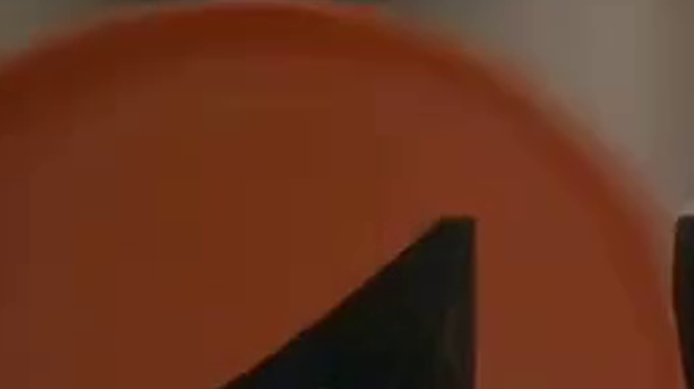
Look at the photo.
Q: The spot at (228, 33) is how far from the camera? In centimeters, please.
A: Estimated at 21.6cm.
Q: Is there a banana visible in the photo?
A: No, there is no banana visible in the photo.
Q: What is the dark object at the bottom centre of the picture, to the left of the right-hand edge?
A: A dark, angular shape, probably a gripper finger
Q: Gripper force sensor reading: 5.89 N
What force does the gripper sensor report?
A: The gripper sensor reports a force of 5.89 N.
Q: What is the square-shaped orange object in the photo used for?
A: The orange object is round, not square; its use is unclear.
